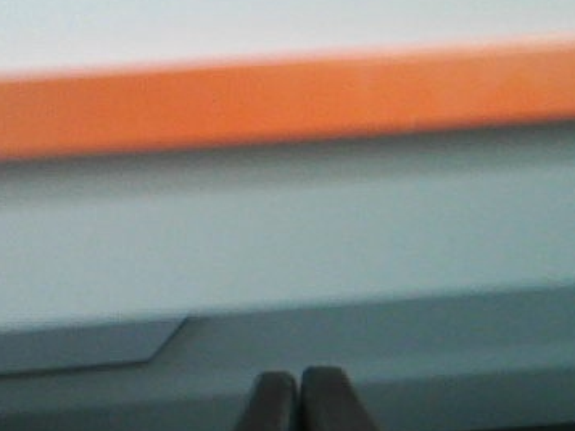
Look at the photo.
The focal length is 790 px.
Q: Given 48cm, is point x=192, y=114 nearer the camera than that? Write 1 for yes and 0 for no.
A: 1
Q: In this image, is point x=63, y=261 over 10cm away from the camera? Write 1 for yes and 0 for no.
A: 1
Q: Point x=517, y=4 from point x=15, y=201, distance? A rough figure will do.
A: Just about 16cm.
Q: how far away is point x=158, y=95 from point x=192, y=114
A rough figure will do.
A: I'd say 1cm.
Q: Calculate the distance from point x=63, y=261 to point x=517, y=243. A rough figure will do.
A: approx 15cm
